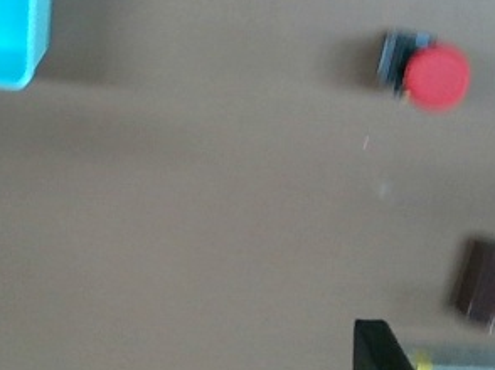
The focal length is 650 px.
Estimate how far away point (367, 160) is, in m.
0.471
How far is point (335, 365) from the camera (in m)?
0.506
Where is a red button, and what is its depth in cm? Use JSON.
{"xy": [438, 71], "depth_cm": 37.9}
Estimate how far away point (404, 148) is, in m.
0.469
